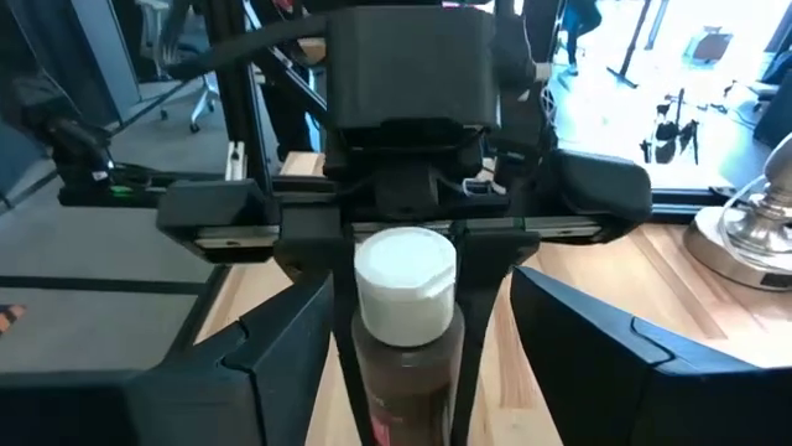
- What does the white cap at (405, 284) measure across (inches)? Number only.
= 1.0
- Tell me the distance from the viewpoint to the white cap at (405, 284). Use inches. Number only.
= 3.9
